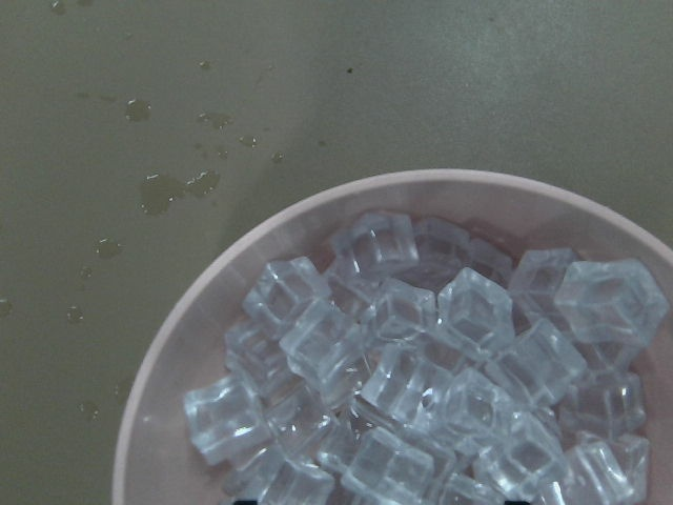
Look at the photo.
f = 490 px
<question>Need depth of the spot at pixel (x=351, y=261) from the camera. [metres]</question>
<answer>0.181 metres</answer>
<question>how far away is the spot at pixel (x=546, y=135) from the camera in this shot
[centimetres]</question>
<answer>23.9 centimetres</answer>
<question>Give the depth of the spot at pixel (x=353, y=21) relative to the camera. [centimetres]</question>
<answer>24.8 centimetres</answer>
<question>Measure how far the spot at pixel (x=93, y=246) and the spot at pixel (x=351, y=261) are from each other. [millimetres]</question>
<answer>152 millimetres</answer>
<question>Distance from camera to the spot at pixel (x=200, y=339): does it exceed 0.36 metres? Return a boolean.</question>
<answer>False</answer>
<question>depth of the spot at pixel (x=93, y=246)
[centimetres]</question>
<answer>25.4 centimetres</answer>
